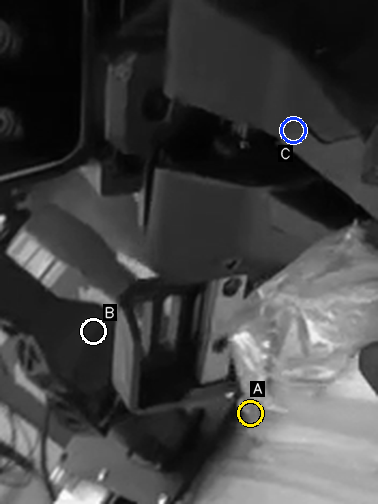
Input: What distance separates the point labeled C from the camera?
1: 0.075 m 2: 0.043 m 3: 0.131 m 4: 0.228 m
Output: 3
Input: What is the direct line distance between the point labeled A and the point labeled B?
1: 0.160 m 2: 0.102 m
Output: 1
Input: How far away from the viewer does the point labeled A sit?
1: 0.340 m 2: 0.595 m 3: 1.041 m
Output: 2
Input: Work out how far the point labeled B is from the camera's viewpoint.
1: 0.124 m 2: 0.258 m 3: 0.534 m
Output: 3
